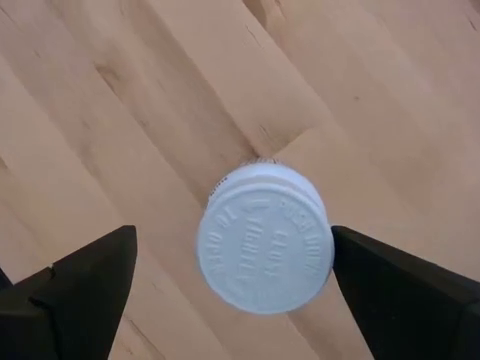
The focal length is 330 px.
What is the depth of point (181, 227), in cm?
20.4
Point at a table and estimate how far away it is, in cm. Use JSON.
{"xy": [68, 110], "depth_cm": 21.1}
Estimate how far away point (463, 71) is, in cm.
16.6
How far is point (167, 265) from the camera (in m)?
0.21
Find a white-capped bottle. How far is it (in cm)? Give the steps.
Position in the image: (264, 238)
Edges: (240, 167), (285, 311)
Size in the image = sqrt((285 - 240)**2 + (311 - 167)**2) = 151 px
Actual size ~ 4.7 cm
Distance from the camera = focal length * actual size / size in the image = 330 * 4.7 / 151 = 10.3 cm
